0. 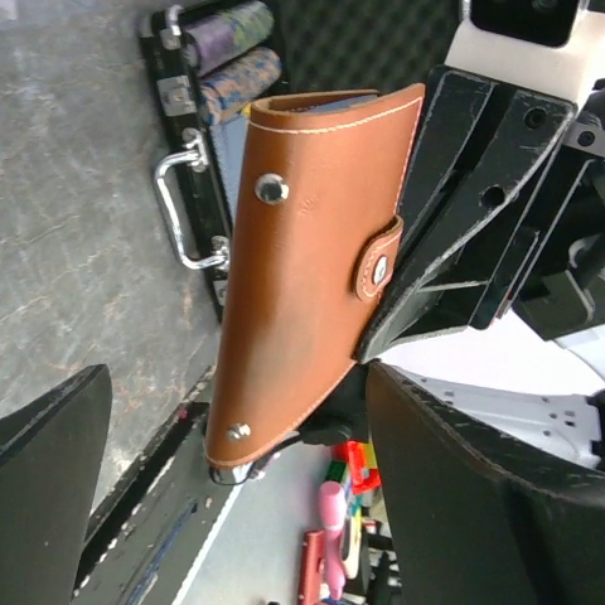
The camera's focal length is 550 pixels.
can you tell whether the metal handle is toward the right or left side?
Left.

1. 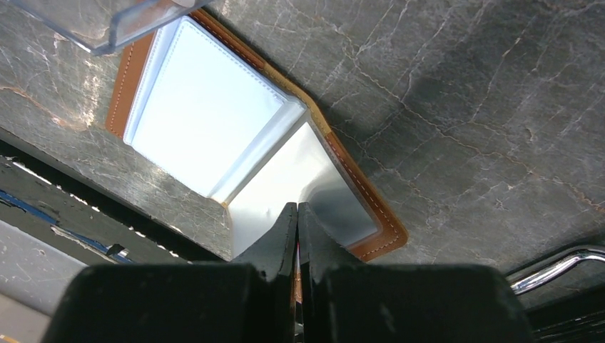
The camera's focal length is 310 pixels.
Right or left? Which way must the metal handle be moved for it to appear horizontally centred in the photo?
Left.

